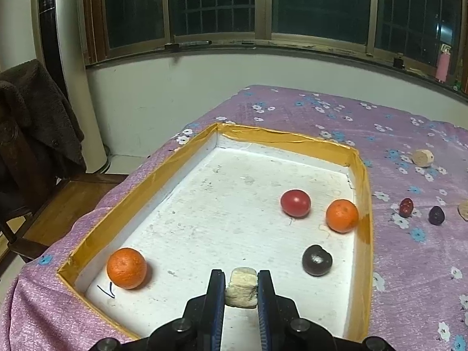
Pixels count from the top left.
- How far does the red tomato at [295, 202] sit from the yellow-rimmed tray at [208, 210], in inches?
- Looks like 3.7 in.
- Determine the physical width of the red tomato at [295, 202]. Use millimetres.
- 31 mm, roughly.
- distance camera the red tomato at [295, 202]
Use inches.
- I'd say 9.8 in.
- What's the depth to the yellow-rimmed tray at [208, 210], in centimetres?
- It's 26.9 cm away.
